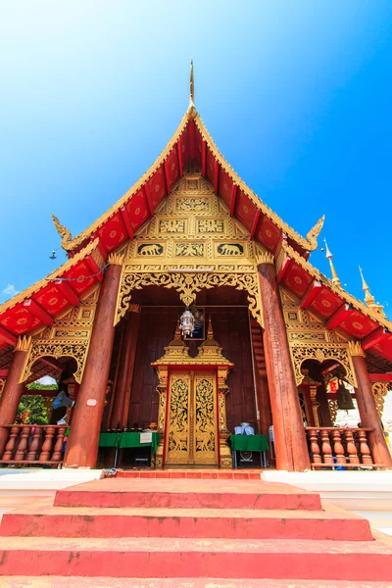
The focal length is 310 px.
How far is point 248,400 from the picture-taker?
807 cm

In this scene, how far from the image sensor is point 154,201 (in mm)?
7676

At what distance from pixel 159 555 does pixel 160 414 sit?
242 inches

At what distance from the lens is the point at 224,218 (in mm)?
7680

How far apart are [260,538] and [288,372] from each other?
357 centimetres

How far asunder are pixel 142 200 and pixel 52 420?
6.22 meters

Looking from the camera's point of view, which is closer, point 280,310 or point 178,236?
point 280,310

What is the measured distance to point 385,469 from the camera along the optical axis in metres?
4.86

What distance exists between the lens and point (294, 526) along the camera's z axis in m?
2.21

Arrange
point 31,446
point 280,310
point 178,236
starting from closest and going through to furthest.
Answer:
point 31,446, point 280,310, point 178,236

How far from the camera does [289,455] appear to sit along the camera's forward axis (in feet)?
16.1

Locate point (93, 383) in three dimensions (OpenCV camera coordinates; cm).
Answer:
(-180, 158, 538)

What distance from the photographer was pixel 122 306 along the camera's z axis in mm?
6531

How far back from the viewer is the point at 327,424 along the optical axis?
8031mm

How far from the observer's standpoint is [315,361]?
27.9 ft

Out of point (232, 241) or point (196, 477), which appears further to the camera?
point (232, 241)

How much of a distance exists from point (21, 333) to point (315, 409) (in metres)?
7.31

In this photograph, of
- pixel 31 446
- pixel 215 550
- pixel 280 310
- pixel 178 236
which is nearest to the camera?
pixel 215 550

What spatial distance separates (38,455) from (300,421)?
4637 mm

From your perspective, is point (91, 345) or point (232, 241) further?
point (232, 241)

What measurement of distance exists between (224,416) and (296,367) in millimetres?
2954

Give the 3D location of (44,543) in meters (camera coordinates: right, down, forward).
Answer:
(-1.00, 1.65, 2.02)

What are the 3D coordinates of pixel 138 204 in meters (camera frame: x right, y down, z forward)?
(-1.34, -2.09, 7.13)
